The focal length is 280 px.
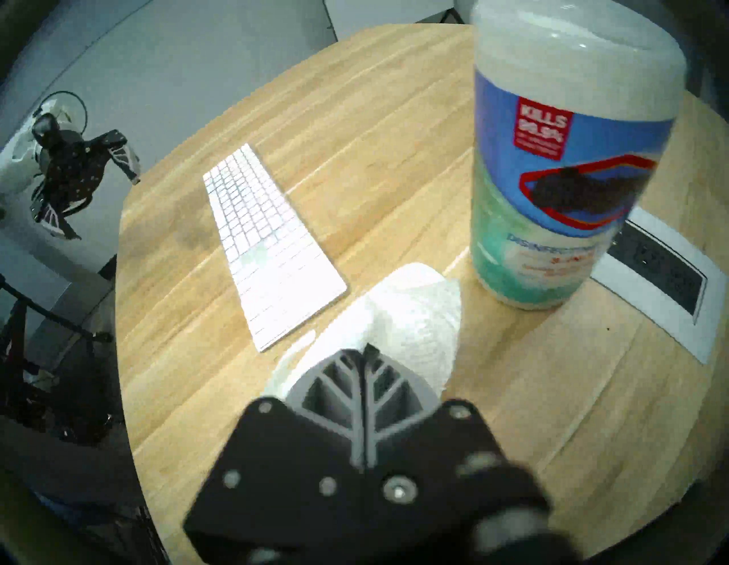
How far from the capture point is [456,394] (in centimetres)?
21.6

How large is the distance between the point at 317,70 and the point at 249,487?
0.839 metres

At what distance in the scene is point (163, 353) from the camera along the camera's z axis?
0.320 metres

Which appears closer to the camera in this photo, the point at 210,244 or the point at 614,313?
the point at 614,313

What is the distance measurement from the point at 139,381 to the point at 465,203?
45.7 cm

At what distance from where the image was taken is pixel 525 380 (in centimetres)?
20.6

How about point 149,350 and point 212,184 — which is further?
point 212,184

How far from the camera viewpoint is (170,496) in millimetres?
224

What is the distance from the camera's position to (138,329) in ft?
1.162

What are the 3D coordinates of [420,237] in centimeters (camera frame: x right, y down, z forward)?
(6.6, -4.2, 30.4)

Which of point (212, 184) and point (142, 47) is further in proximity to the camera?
point (142, 47)

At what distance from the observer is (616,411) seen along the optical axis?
0.172m

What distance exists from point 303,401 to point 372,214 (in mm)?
289

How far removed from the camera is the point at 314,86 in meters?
0.599

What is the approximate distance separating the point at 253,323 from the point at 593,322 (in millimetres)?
329

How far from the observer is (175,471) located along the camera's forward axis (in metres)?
0.238

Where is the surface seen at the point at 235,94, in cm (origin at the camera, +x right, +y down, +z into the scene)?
(-82.5, -119.6, 167.3)
